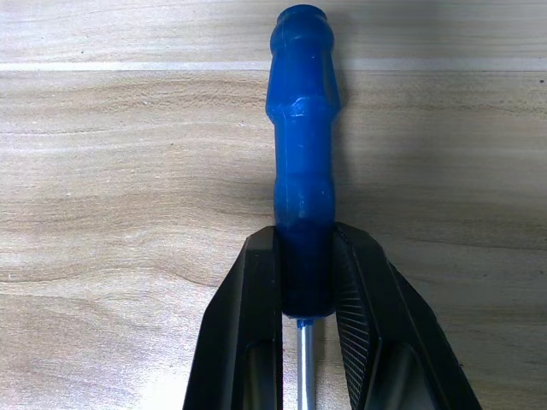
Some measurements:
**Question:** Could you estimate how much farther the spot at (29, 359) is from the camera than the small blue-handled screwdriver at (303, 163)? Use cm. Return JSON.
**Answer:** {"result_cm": 2.0}

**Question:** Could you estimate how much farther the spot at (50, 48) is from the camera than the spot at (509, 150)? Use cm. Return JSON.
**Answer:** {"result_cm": 2.7}

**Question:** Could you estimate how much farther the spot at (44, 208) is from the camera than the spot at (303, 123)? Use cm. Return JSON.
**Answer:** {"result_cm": 3.0}

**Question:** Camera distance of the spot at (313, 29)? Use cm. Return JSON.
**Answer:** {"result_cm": 9.6}

